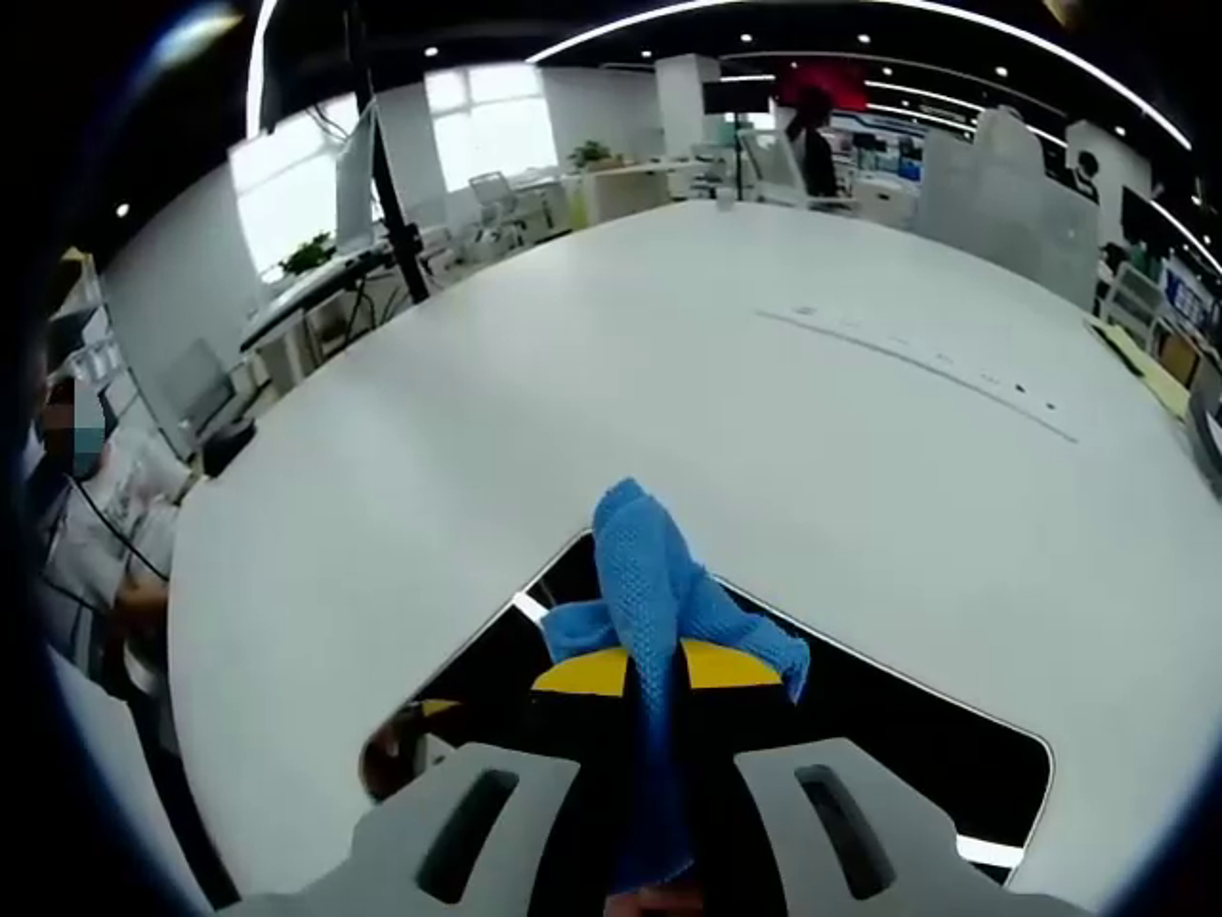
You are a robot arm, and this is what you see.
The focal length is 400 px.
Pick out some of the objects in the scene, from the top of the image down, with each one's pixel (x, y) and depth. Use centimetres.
- green potted plant: [590, 153]; 301.6 cm
- office chair: [779, 178]; 143.0 cm
- white desk: [606, 195]; 298.6 cm
- white desk: [552, 195]; 351.9 cm
- office chair: [503, 207]; 314.5 cm

